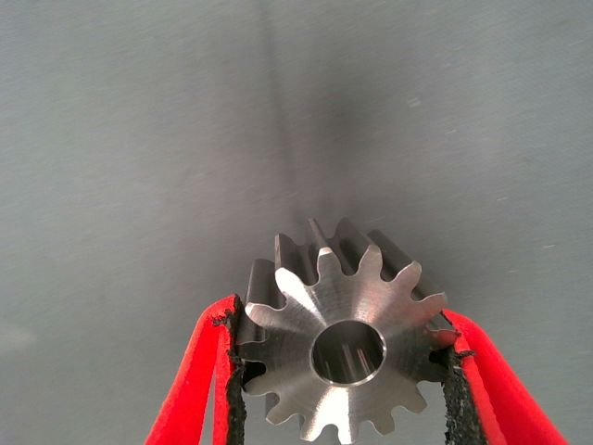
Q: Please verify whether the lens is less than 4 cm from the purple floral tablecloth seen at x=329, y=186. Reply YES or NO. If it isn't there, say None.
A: None
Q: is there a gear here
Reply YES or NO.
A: YES
